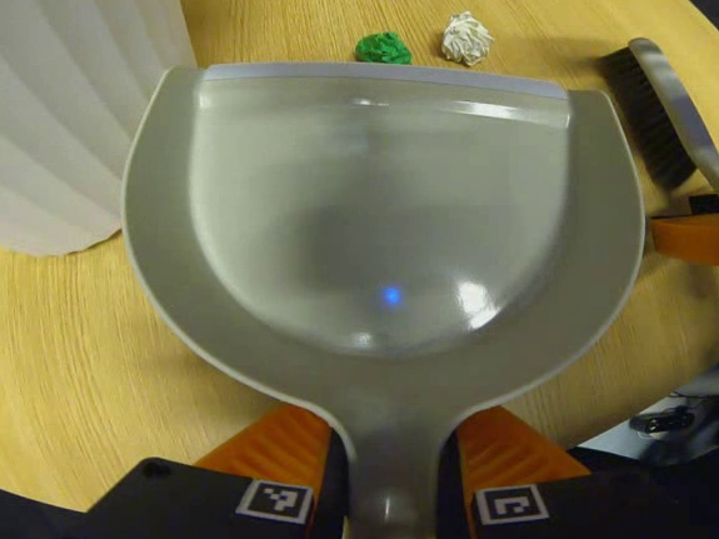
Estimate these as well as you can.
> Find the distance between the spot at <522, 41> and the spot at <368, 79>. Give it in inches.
My estimate is 8.2 in.
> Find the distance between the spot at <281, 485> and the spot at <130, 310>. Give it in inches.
My estimate is 6.4 in.
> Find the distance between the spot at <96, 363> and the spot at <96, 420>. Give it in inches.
My estimate is 1.6 in.
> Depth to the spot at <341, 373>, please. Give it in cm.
Somewhere near 12.7 cm.
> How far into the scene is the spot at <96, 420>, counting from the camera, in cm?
It's 18.1 cm away.
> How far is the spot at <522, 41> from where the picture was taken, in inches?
Around 9.8 in.
